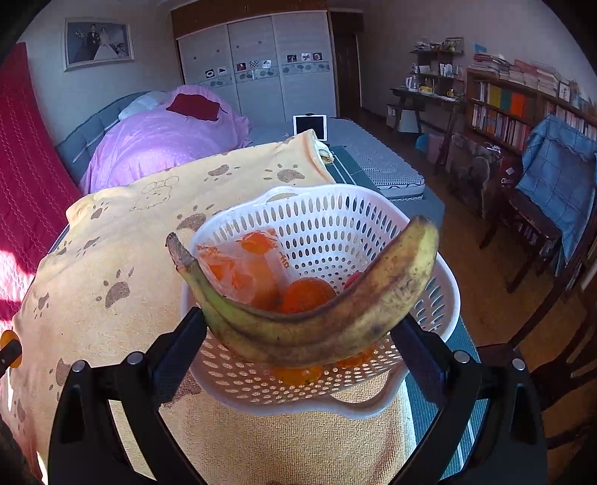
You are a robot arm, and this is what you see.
> Depth to the surface at x=220, y=392, please. No need to be exact.
roughly 89 millimetres
> I need the depth offset of the surface at x=396, y=108 relative to the surface at x=360, y=142, please. No need to be exact.
roughly 1132 millimetres
> Distance of the surface at x=407, y=135 from the lens? No need to be exact.
roughly 2764 millimetres
> Determine whether the surface at x=149, y=130 or the surface at x=206, y=242 is closer to the camera.
the surface at x=206, y=242
